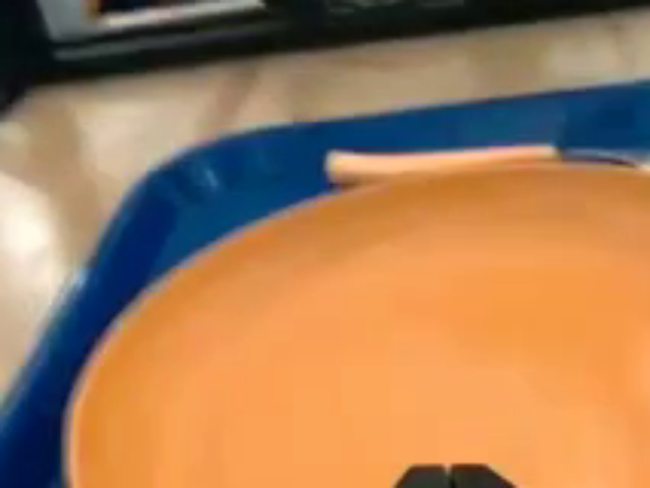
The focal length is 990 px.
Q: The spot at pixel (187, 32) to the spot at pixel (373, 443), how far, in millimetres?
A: 485mm
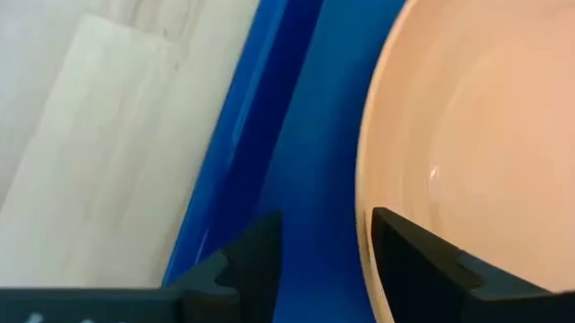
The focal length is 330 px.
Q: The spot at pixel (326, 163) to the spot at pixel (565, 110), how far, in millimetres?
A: 107mm
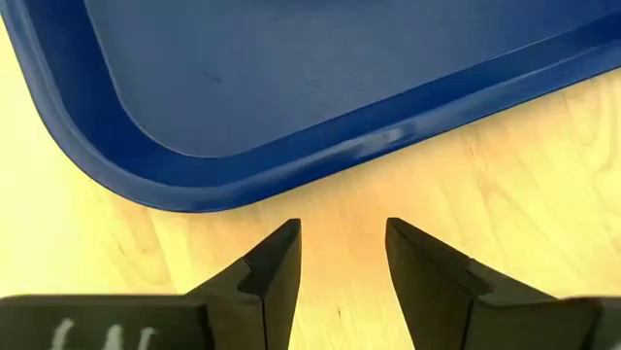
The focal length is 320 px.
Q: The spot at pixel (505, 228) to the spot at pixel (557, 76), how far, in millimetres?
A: 65mm
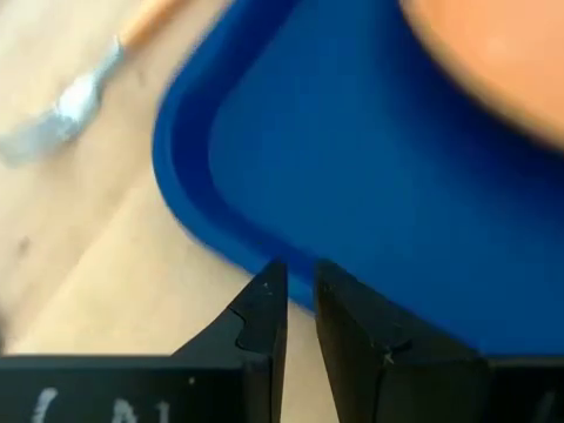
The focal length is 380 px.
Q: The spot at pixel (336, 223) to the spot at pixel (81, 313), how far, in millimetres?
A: 136mm
